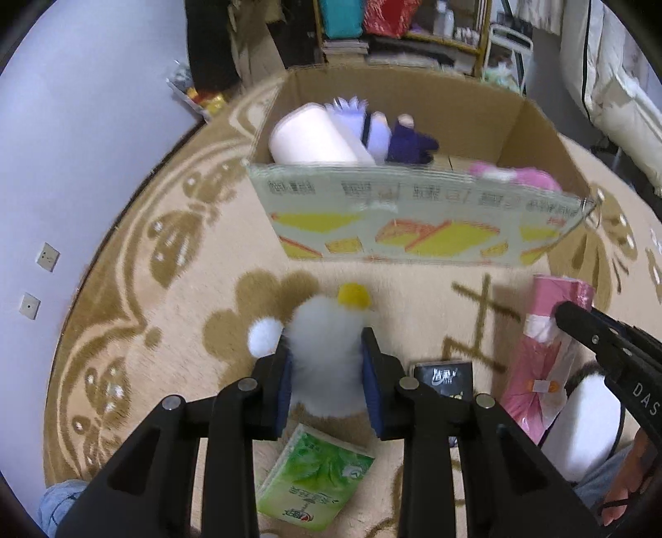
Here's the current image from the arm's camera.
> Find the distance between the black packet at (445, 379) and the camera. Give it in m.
0.150 meters
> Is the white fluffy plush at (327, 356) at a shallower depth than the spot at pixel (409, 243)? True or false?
True
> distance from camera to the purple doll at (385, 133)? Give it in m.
0.195 meters
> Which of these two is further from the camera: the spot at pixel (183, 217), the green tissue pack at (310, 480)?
The spot at pixel (183, 217)
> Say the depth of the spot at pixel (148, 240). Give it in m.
0.255 meters
